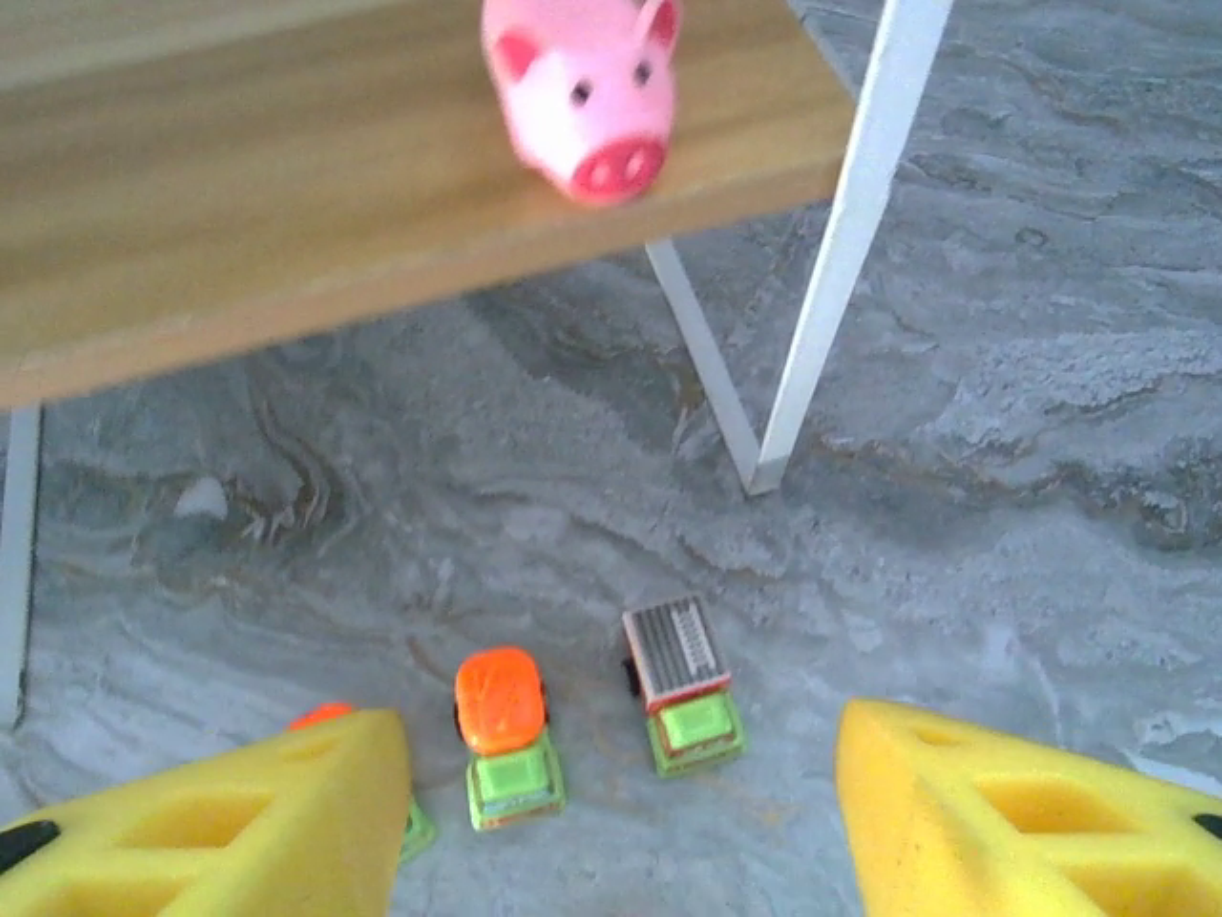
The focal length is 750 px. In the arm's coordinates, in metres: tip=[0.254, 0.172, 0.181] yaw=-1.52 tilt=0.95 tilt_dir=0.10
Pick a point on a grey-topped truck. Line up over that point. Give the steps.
Grey-topped truck: pixel (678, 660)
Spot straight below the gripper: (657, 818)
Gap right in the picture ≈ 0.009 m
Gap up in the picture ≈ 0.042 m
Picture right, in the arm's axes = (cos(yaw), sin(yaw)) = (cos(-1.52), sin(-1.52)) = (0.051, -0.999)
Picture up, in the arm's axes = (-sin(yaw), cos(yaw)) = (0.999, 0.051)
Move = gap right × picture right + gap up × picture up = 0.009 × (0.051, -0.999) + 0.042 × (0.999, 0.051) = (0.042, -0.007) m
New position = tip + move = (0.254, 0.172) + (0.042, -0.007) = (0.296, 0.165) m
Length of the move = √(0.042² + (-0.007)²) = 0.043 m
Lined up to begin with (within 0.02 m)? 0.043 ≥ 0.02, so no
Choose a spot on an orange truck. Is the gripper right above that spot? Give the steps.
Orange truck: pixel (510, 734)
Spot straight below the gripper: (657, 818)
Gap right in the picture ≈ -0.041 m
Gap up in the picture ≈ 0.021 m
Picture right, in the arm's axes = (cos(yaw), sin(yaw)) = (cos(-1.52), sin(-1.52)) = (0.051, -0.999)
Picture up, in the arm's axes = (-sin(yaw), cos(yaw)) = (0.999, 0.051)
Move = gap right × picture right + gap up × picture up = -0.041 × (0.051, -0.999) + 0.021 × (0.999, 0.051) = (0.019, 0.042) m
New position = tip + move = (0.254, 0.172) + (0.019, 0.042) = (0.273, 0.214) m
Length of the move = √(0.019² + 0.042²) = 0.046 m
Lined up (within 0.02 m)? 0.046 ≥ 0.02, so no
